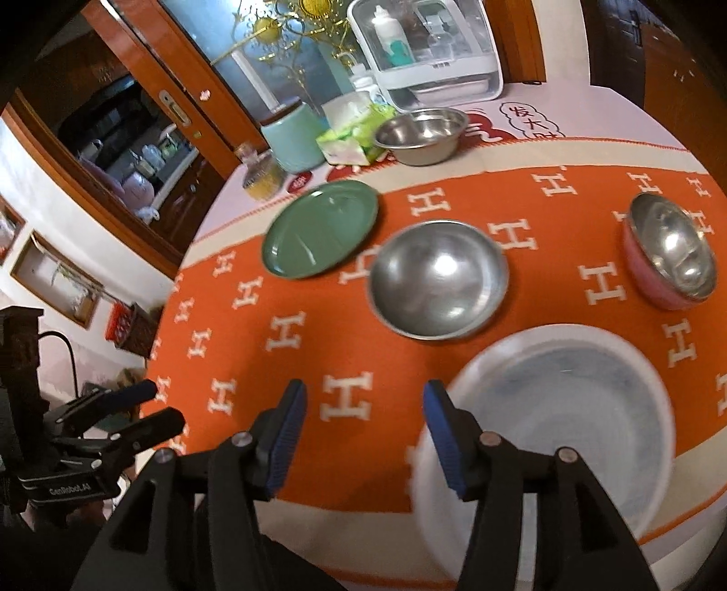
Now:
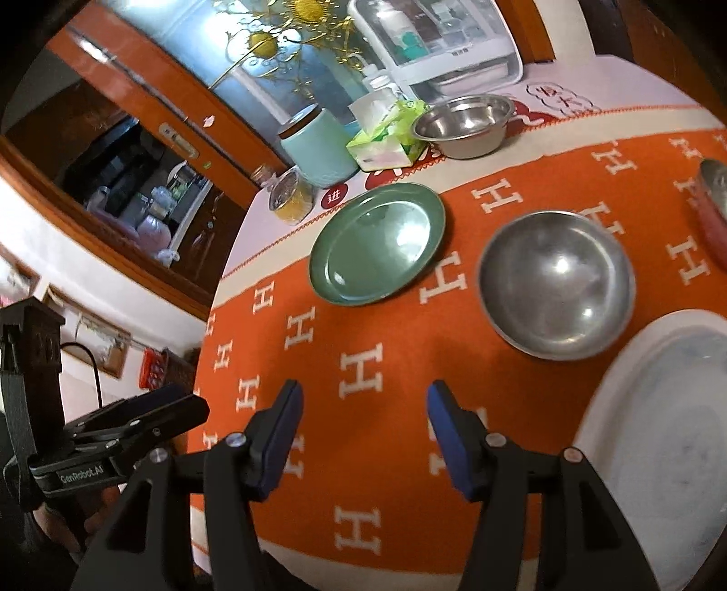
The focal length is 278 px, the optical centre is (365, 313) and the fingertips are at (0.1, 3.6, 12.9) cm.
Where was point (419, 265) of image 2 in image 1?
[344, 253]
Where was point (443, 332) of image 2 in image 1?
[352, 309]
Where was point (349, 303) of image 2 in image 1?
[287, 276]
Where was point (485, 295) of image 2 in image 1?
[373, 281]
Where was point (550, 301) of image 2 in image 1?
[430, 295]
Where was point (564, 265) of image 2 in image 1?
[450, 268]
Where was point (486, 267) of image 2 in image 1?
[381, 261]
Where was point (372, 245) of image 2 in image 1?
[315, 231]
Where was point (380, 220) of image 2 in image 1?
[326, 211]
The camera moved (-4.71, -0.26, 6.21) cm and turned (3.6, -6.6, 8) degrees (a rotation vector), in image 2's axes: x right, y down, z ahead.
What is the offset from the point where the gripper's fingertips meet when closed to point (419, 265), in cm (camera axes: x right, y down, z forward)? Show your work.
In image 1: (344, 253)
Lens distortion: small
Corrected for the turn = (344, 253) rotated by (-3.6, 6.6, -8) degrees = (369, 272)
Disparity in x = 369 - 419 = -50 px
Pixels from centre = 369 - 365 = 4 px
Depth = (focal length * move right - pixels from centre * move ahead) / disparity = (278 * (-4.71) - 4 * 6.21) / (-50) = (-1309.38 - 24.84) / (-50) = -1334.22 / (-50) = 26.7 cm
Right of the camera = (x - centre x) * depth / focal length = (419 - 365) * 26.7 / 278 = 5.2 cm
Down from the camera = (y - centre y) * depth / focal length = (265 - 313) * 26.7 / 278 = -4.6 cm
From the fingertips = (right, down, depth) - fingertips = (5.2, -4.6, 26.7) - (0.1, 3.6, 12.9) = (5.1, -8.2, 13.8) cm
Between the fingers? no
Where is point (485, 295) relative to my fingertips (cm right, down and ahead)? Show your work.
In image 1: (373, 281)
Lens distortion: too large to triangulate
Depth: about 16.7 cm
Right of the camera: about 7.7 cm
Down from the camera: about -1.2 cm
From the fingertips = (right, down, depth) - fingertips = (7.7, -1.2, 16.7) - (0.1, 3.6, 12.9) = (7.6, -4.8, 3.8) cm
Between the fingers? no
